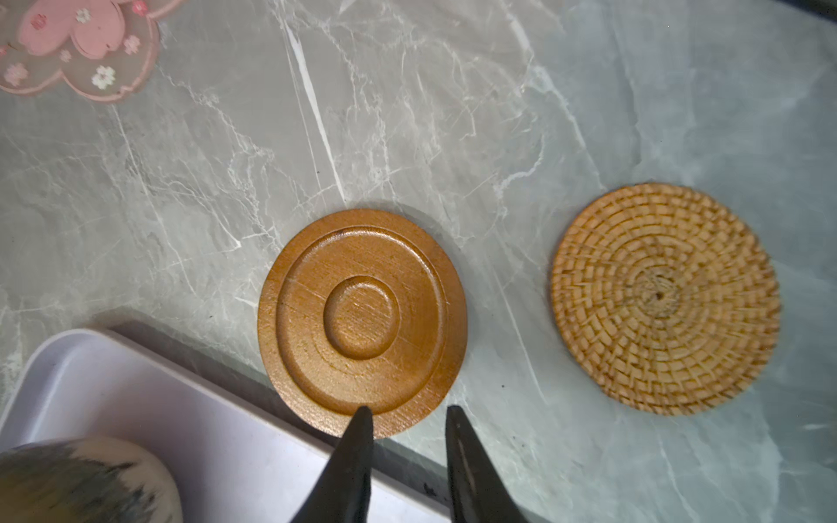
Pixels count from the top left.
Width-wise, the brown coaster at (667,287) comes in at 0.107 m.
